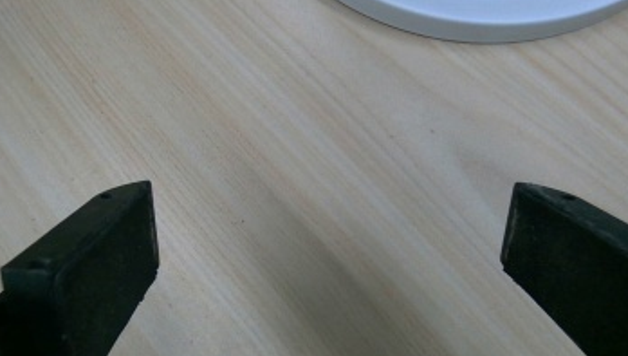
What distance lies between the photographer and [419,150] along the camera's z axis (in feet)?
0.506

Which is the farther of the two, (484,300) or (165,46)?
(165,46)

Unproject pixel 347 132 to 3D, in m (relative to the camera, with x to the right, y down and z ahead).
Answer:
(0.013, -0.018, 0.156)

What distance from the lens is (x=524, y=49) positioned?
162mm

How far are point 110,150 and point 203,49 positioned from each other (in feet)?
0.188

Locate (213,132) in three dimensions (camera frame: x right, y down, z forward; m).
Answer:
(-0.041, -0.018, 0.158)

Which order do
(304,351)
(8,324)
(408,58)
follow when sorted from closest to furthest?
(8,324) < (304,351) < (408,58)

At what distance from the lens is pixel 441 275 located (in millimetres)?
144

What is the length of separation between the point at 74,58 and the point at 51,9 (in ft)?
0.096

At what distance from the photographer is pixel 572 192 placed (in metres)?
0.150

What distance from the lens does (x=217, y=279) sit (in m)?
0.146

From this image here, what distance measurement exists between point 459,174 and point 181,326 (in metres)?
0.118

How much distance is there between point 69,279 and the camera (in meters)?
0.059

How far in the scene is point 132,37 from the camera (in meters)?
0.168

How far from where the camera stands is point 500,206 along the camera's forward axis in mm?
149

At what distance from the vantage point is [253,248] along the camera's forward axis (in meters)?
0.148

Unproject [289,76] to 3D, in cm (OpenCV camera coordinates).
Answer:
(-1.0, -4.2, 16.2)

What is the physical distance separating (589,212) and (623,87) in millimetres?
112

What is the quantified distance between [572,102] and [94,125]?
0.193m

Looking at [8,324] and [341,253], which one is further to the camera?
[341,253]

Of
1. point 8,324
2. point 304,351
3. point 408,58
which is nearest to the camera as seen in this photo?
point 8,324

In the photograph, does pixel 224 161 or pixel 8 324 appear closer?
pixel 8 324

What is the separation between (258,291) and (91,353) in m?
0.082
